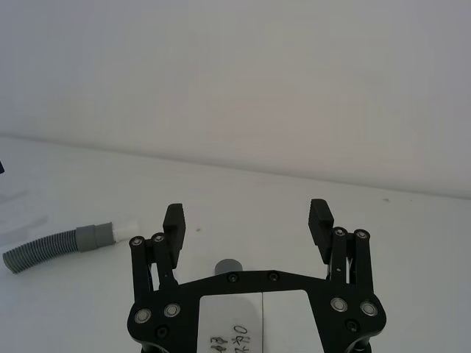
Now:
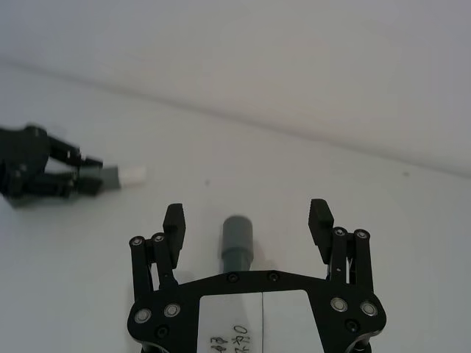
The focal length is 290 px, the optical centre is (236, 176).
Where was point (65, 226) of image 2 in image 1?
[63, 286]
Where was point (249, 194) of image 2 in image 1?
[239, 236]
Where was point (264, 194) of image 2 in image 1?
[253, 234]
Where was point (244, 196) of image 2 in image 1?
[235, 238]
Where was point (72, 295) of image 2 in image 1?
out of view
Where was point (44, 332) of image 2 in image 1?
out of view
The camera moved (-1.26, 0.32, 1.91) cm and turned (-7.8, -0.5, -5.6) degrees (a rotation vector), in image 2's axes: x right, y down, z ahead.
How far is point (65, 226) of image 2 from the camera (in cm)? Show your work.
Same point in image 1: (63, 286)
Lens distortion: small
Corrected for the turn = (63, 286) rotated by (7.8, 0.5, 5.6) degrees = (65, 226)
Shift in x = 65 - 65 = 0 px, too small to triangulate
Depth by eye ≈ 25.9 cm
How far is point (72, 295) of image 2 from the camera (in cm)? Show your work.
Same point in image 1: out of view, so can't triangulate
Depth by eye ≈ 21.8 cm
